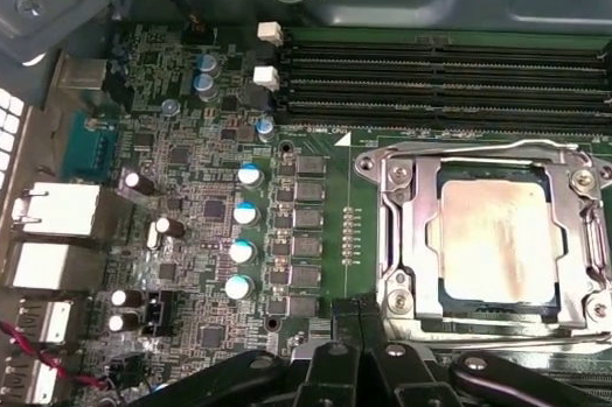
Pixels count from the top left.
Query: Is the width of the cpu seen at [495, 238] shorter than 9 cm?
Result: Yes.
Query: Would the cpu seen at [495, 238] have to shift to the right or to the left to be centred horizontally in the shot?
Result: Left.
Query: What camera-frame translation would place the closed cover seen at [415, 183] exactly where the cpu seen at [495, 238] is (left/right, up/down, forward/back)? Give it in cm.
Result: 2.7 cm to the right / 1.9 cm down / 1.0 cm back.
